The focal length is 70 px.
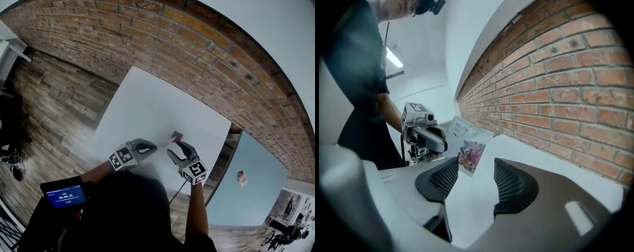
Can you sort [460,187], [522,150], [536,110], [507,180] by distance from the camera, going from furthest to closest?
[522,150]
[536,110]
[460,187]
[507,180]

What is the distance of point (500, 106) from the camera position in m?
0.55

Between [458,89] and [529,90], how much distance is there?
1.41 meters

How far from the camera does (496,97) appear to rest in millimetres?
567

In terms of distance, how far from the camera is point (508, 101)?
45.3 cm

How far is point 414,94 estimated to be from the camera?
2.25 m

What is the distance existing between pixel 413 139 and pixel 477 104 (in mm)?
884

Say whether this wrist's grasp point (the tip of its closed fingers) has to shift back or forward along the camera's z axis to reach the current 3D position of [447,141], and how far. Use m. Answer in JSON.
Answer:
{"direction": "forward", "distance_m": 0.039}

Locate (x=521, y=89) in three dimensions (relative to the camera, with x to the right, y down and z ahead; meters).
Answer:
(0.241, -0.181, 0.335)

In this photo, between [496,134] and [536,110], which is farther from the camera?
[496,134]

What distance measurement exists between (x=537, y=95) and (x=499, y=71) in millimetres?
301

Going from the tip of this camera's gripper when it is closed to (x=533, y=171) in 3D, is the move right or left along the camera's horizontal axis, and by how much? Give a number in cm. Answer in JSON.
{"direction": "right", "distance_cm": 5.9}

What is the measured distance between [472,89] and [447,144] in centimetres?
100.3

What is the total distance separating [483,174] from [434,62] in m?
3.77

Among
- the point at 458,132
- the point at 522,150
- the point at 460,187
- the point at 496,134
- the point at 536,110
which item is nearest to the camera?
the point at 458,132

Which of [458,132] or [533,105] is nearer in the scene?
[458,132]

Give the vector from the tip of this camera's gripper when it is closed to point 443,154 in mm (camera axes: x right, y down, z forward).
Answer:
(-65, 15, 45)

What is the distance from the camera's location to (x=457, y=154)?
0.14 m

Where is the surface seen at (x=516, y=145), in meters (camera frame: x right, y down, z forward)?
(0.250, 0.140, 0.418)

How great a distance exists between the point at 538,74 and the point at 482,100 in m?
0.62

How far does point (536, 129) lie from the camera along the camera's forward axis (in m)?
0.32

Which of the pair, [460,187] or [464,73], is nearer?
[460,187]

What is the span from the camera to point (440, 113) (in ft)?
8.87

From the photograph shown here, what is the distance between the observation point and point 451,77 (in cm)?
162.6

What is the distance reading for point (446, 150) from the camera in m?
0.15

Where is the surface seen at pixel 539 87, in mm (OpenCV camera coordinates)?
(276, -154, 243)

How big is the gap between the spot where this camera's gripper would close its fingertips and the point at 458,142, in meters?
0.04
